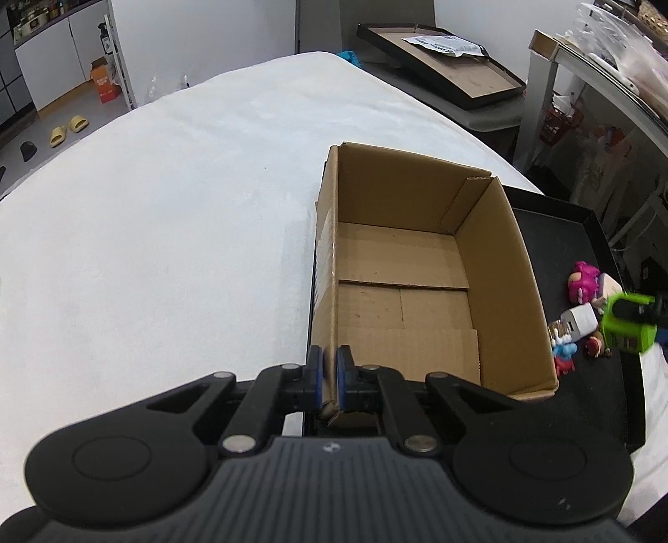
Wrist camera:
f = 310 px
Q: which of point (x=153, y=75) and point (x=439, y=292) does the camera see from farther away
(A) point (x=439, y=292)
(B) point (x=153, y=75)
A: B
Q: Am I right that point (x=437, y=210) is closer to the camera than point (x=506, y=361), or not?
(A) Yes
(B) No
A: B
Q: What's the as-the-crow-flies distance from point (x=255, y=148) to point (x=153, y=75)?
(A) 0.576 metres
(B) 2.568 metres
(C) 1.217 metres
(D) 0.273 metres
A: C
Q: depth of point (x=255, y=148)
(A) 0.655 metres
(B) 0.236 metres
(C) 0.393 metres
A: C
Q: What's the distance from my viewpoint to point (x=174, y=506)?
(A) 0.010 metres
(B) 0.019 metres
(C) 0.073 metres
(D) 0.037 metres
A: D
